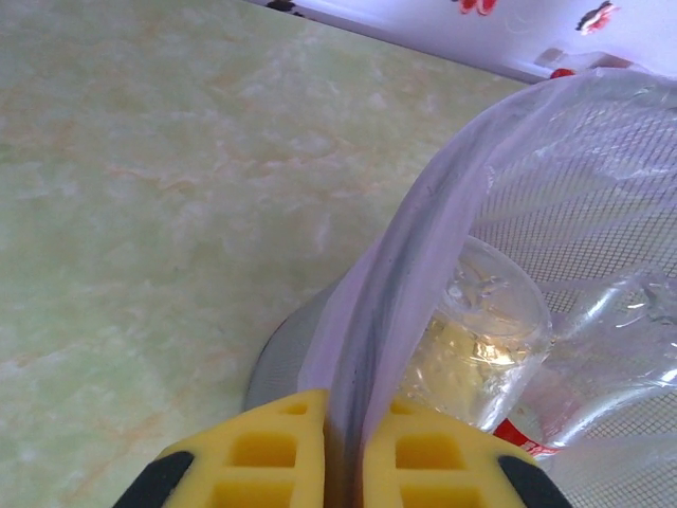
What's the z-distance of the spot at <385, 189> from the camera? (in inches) about 17.0 inches
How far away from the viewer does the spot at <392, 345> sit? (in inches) about 3.0 inches
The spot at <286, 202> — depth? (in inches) about 15.3 inches
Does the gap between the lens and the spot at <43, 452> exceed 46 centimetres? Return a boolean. false
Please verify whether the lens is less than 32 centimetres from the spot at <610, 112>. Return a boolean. true
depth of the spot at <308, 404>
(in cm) about 7.8 centimetres
